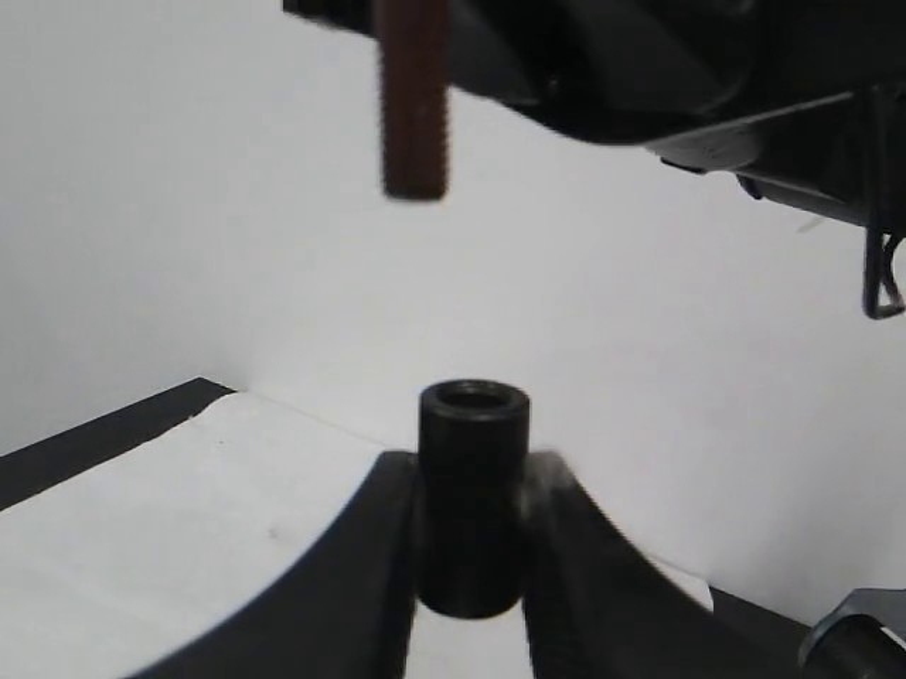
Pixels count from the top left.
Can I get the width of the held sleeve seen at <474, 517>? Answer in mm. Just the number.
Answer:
14
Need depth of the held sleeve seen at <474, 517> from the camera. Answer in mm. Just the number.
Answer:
101
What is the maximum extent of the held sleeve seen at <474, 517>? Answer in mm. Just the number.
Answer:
35
